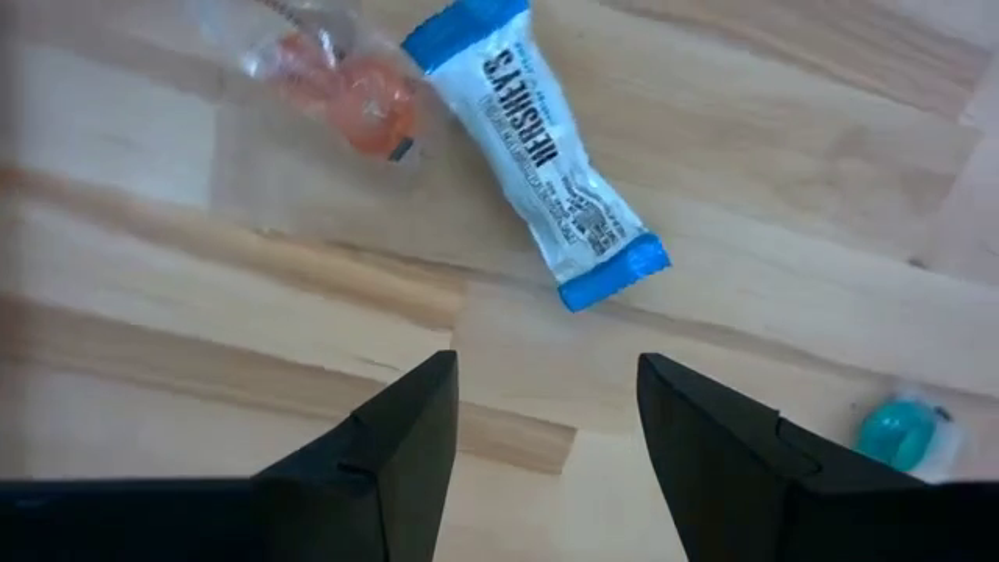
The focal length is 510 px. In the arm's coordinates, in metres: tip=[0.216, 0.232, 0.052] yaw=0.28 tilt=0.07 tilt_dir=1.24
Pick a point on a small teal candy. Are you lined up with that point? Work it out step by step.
Small teal candy: pixel (899, 423)
Spot straight below the gripper: (528, 293)
Offset right in the image ≈ 0.133 m
Offset up in the image ≈ -0.049 m
Image right, in the arm's axes = (cos(yaw), sin(yaw)) = (cos(0.28), sin(0.28)) = (0.961, 0.276)
Image up, in the arm's axes = (-sin(yaw), cos(yaw)) = (-0.276, 0.961)
Move = offset right * image right + offset up * image up = 0.133 * (0.961, 0.276) + (-0.049) * (-0.276, 0.961) = (0.141, -0.010) m
New position = tip + move = (0.216, 0.232) + (0.141, -0.010) = (0.357, 0.222) m
Length of the move = sqrt(0.141^2 + (-0.010)^2) = 0.141 m
Lined up (within 0.02 m)? 0.141 >= 0.02, so no
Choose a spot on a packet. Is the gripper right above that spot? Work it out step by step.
Packet: pixel (473, 49)
Spot straight below the gripper: (528, 293)
Offset right in the image ≈ -0.016 m
Offset up in the image ≈ 0.070 m
Image right, in the arm's axes = (cos(yaw), sin(yaw)) = (cos(0.28), sin(0.28)) = (0.961, 0.276)
Image up, in the arm's axes = (-sin(yaw), cos(yaw)) = (-0.276, 0.961)
Move = offset right * image right + offset up * image up = -0.016 * (0.961, 0.276) + 0.070 * (-0.276, 0.961) = (-0.035, 0.063) m
New position = tip + move = (0.216, 0.232) + (-0.035, 0.063) = (0.181, 0.295) m
Length of the move = sqrt((-0.035)^2 + 0.063^2) = 0.072 m
Lined up (within 0.02 m)? 0.072 >= 0.02, so no
